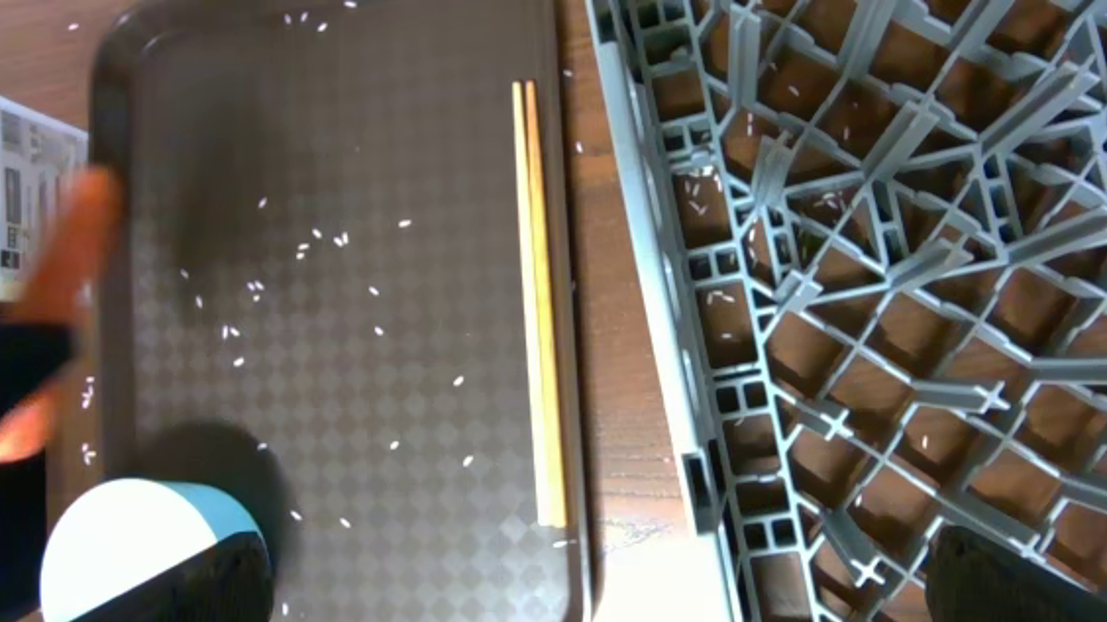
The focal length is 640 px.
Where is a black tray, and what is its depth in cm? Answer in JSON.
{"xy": [338, 120], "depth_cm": 37.3}
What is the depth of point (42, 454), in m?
0.41
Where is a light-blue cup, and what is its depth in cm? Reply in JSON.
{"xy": [142, 522], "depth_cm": 33.6}
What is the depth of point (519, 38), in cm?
35.3
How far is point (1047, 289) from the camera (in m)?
0.29
